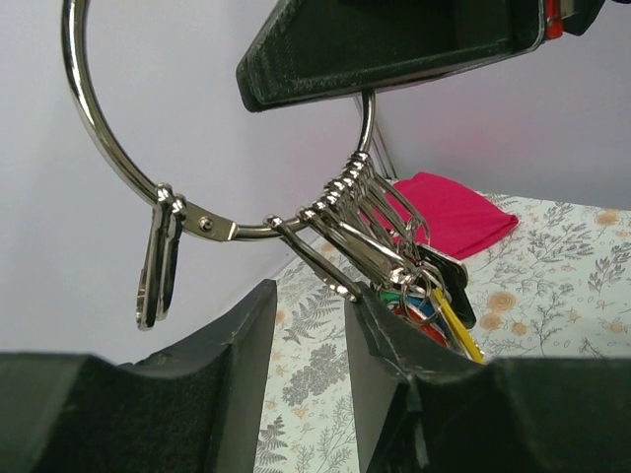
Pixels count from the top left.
the spot at <371, 214> depth from viewpoint: 14 centimetres.
the spot at <387, 142> depth from viewpoint: 97 centimetres.
the spot at <105, 303> depth from viewpoint: 71 centimetres.
the spot at <105, 53> depth from viewpoint: 62 centimetres.
